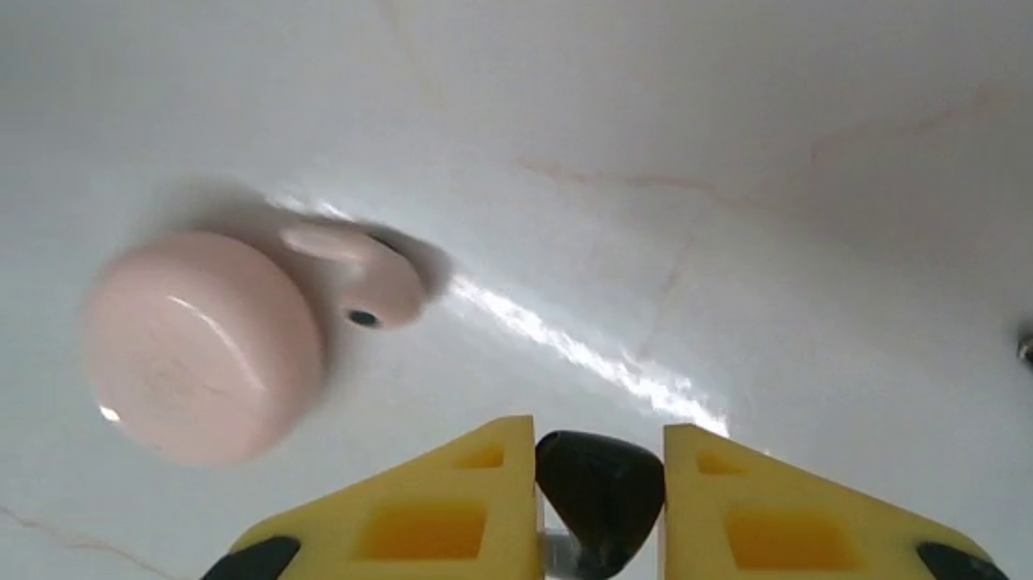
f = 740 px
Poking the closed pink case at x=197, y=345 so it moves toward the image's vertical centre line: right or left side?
Left

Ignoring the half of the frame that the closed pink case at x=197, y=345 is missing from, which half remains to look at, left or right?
Left

